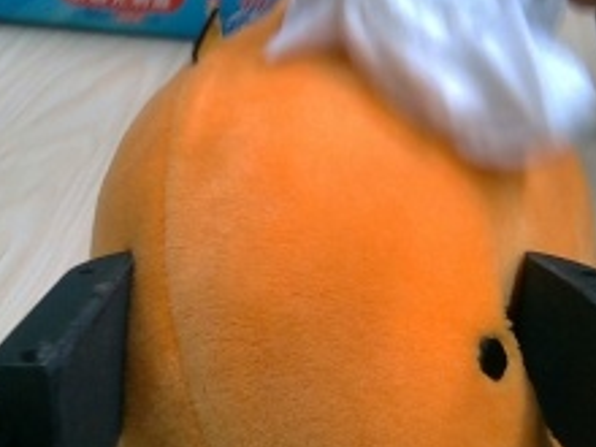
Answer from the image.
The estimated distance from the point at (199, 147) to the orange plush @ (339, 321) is 0.032 m.
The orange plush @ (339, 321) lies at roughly 0.074 m from the camera.
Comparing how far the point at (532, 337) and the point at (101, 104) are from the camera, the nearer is the point at (532, 337).
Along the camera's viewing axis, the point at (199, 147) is 0.084 m out.
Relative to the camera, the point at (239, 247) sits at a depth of 0.077 m.
